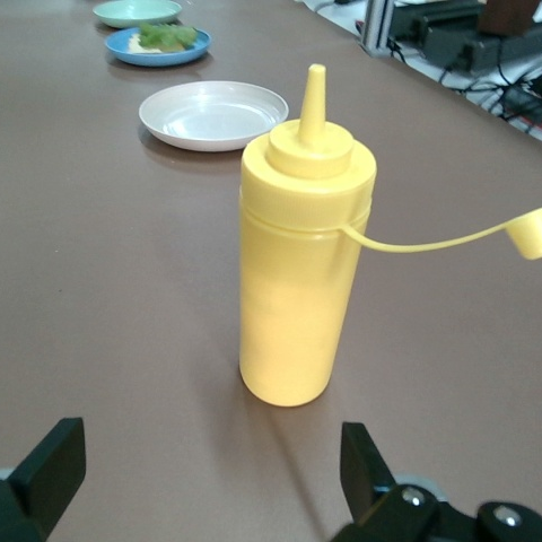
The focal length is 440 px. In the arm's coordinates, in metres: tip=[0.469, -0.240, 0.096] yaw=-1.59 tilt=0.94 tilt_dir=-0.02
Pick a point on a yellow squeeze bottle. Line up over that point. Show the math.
Yellow squeeze bottle: at (304, 271)
Spot straight below the gripper: (226, 526)
Error right in the image ≈ 0.041 m
Error up in the image ≈ 0.071 m
Image right, in the arm's axes = (cos(yaw), sin(yaw)) = (cos(-1.59), sin(-1.59)) = (-0.019, -1.000)
Image up, in the arm's axes = (-sin(yaw), cos(yaw)) = (1.000, -0.019)
Move = error right × image right + error up × image up = 0.041 × (-0.019, -1.000) + 0.071 × (1.000, -0.019) = (0.070, -0.042) m
Target = tip + move = (0.469, -0.240) + (0.070, -0.042) = (0.539, -0.282) m
Length of the move = √(0.070² + (-0.042)²) = 0.082 m
Lined up before the move (within 0.02 m)? 0.082 ≥ 0.02, so no
